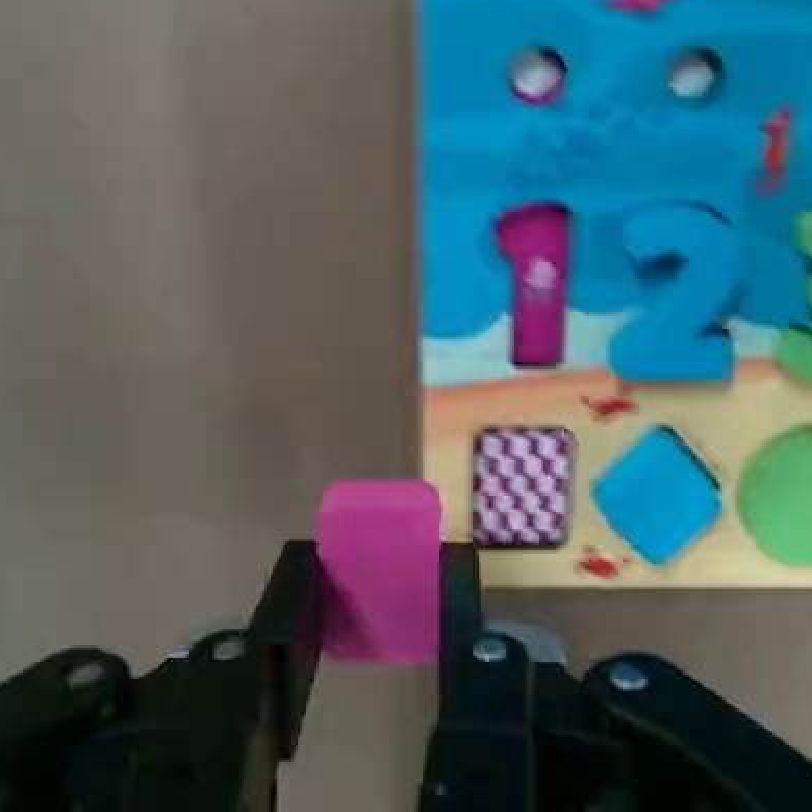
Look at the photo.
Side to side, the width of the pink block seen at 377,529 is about 20 millimetres.
